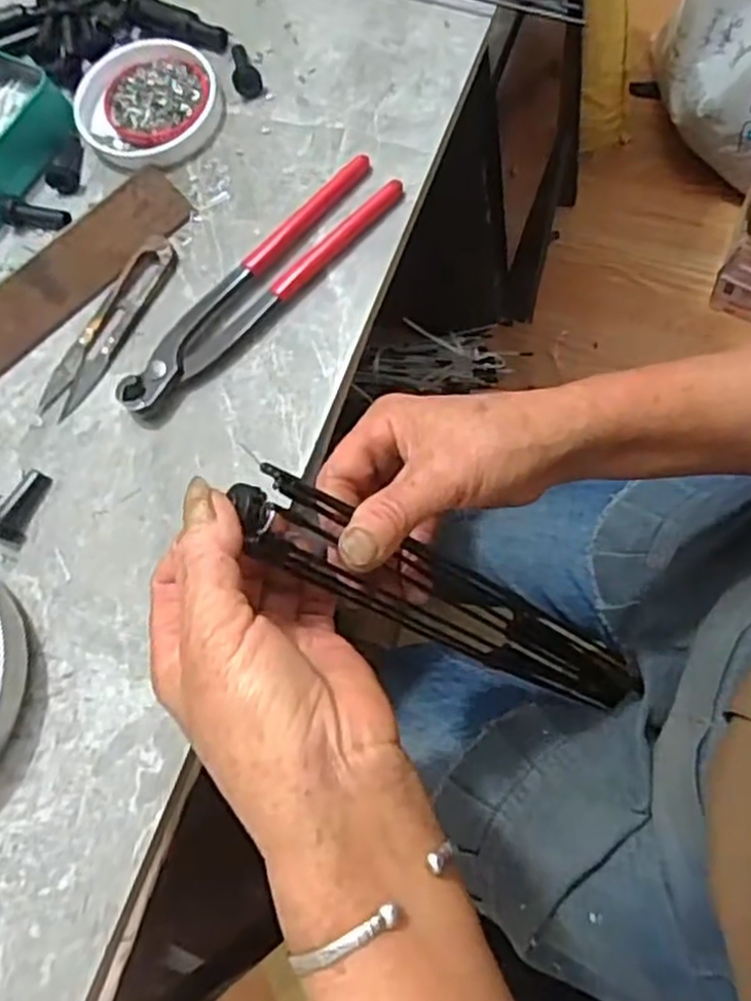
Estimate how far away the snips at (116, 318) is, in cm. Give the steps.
Opposite edges: (166, 240), (46, 413)
Actual size parallel to the image plane: about 12.1 cm
Size in pixels = sqrt((166 - 46)^2 + (413 - 240)^2) = 211 px
Focal length: about 750 px
Distance = focal length * actual size / size in pixels = 750 * 12.1 / 211 = 43.0 cm
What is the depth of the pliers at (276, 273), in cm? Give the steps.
Opposite edges: (137, 418), (393, 179)
Actual size parallel to the image plane: about 19.9 cm
Size in pixels = sqrt((393 - 137)^2 + (418 - 179)^2) = 350 px
Distance = focal length * actual size / size in pixels = 750 * 19.9 / 350 = 42.6 cm
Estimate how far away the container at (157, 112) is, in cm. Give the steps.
Opposite edges: (72, 104), (223, 104)
Actual size parallel to the image plane: about 9.5 cm
Size in pixels = 223 - 72 = 151 px
Distance = focal length * actual size / size in pixels = 750 * 9.5 / 151 = 47.2 cm
